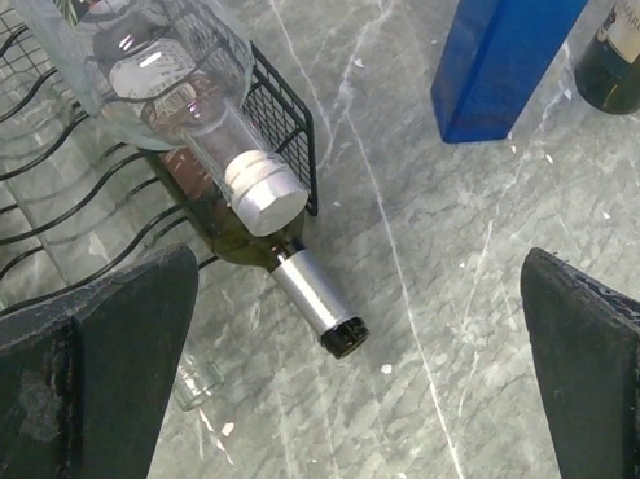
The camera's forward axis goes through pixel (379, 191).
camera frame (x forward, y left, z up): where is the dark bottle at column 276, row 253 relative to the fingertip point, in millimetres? (210, 60, -22)
